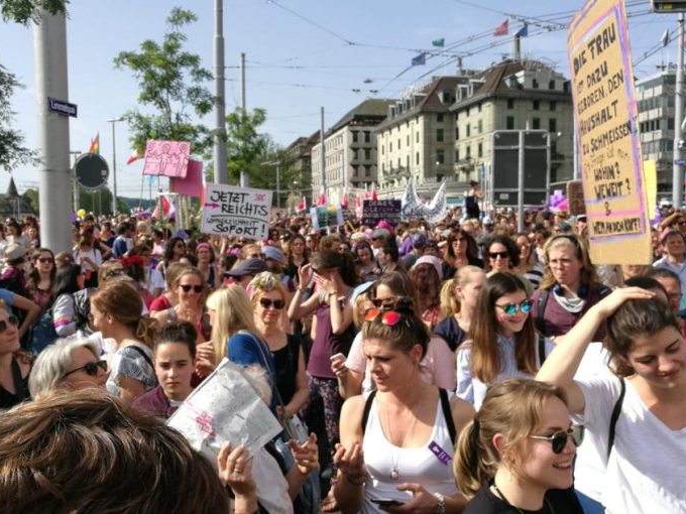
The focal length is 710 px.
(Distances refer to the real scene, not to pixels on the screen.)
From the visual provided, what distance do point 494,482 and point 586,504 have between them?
0.83 m

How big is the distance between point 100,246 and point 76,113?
4024mm

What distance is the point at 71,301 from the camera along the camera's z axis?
6.42 metres

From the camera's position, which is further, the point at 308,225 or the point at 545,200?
the point at 308,225

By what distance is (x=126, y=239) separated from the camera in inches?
611

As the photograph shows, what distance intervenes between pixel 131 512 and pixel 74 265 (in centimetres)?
704

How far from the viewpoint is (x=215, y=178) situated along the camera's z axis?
54.1 feet

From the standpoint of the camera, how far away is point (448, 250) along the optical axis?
9.17m

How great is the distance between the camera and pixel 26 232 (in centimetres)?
1549

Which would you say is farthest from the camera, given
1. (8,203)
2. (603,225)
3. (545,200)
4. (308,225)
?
(8,203)

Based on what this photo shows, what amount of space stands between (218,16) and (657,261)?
37.6 ft

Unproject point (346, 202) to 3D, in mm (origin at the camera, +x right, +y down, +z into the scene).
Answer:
(172, -2743, 35510)

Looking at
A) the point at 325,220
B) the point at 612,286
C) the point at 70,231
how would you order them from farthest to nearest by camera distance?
the point at 325,220, the point at 70,231, the point at 612,286

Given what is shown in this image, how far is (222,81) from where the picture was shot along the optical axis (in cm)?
1594

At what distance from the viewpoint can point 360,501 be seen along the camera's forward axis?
10.3 feet

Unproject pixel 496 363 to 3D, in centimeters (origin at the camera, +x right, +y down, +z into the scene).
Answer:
(89, 61, 412)

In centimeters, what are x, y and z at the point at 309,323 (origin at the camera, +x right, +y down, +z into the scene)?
(-36, 70, 751)

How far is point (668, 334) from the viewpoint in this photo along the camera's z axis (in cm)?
268

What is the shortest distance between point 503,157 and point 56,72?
672cm

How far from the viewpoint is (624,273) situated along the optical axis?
6425 mm

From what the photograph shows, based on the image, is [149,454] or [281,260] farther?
[281,260]

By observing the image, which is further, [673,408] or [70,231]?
[70,231]

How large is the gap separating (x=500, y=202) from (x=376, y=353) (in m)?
8.82
